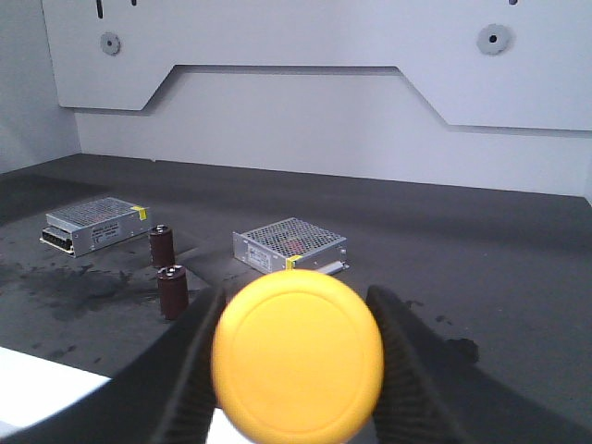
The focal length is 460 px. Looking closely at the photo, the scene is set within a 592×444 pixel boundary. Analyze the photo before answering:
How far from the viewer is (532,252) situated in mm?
660

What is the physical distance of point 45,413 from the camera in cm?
33.4

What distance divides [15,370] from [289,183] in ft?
2.20

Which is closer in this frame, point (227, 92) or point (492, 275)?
point (492, 275)

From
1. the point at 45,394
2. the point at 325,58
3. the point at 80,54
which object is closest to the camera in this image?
the point at 45,394

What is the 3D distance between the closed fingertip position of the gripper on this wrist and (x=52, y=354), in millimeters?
409

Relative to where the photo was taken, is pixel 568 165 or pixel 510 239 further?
pixel 568 165

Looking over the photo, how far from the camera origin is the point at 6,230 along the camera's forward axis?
739 millimetres

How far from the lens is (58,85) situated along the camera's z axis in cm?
120.4

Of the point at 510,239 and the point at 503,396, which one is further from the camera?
the point at 510,239

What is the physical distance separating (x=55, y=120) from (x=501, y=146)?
3.569ft

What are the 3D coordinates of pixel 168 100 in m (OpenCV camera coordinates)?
(-0.314, -0.267, 1.134)

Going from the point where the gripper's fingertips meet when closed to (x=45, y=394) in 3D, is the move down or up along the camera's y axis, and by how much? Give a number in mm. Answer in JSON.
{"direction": "down", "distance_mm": 113}

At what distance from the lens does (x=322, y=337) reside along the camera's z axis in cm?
9.9

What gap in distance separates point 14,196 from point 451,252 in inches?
32.56

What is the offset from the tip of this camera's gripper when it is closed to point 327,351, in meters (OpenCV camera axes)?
(0.007, 0.001, -0.022)

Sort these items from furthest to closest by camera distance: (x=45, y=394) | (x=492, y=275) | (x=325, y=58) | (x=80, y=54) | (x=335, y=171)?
(x=80, y=54)
(x=335, y=171)
(x=325, y=58)
(x=492, y=275)
(x=45, y=394)

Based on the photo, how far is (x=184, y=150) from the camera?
1167mm

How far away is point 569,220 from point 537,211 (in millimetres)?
53

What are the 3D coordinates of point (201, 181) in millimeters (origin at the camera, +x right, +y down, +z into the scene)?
(-208, -58, 1006)

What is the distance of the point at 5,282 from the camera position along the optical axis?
57.5 cm

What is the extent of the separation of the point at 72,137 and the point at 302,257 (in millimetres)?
980

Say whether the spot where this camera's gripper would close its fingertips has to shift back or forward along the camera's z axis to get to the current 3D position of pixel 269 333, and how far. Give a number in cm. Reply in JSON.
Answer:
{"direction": "back", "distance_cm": 2.1}

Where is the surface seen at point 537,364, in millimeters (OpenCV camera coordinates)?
(223, 145, 425)

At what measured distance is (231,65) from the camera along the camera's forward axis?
1.02 m

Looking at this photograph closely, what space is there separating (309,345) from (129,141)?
1.22 m

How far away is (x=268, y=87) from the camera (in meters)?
1.03
